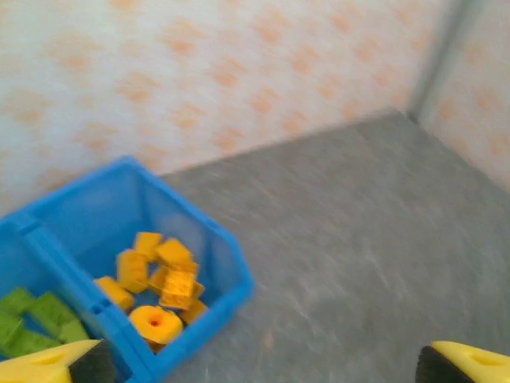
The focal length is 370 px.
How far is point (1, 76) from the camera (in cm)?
44.0
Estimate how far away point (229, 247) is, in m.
0.424
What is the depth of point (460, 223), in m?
0.632
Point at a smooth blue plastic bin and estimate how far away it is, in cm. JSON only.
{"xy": [86, 241], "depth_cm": 51.3}
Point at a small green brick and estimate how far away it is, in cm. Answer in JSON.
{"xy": [19, 299], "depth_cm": 45.2}
